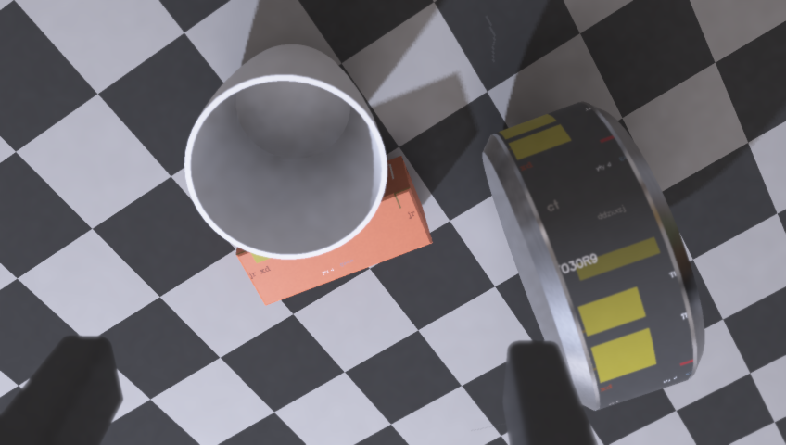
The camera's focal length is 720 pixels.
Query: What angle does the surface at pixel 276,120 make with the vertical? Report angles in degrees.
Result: 90
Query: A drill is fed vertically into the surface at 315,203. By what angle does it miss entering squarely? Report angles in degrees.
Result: 83
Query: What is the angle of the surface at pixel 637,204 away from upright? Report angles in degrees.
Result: 46
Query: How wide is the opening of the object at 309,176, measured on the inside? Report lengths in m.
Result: 0.047
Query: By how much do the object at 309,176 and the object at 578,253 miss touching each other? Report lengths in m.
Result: 0.030
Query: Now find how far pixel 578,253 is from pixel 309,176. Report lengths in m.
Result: 0.090
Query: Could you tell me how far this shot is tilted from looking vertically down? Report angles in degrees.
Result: 28
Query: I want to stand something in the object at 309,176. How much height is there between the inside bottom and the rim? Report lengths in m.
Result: 0.051
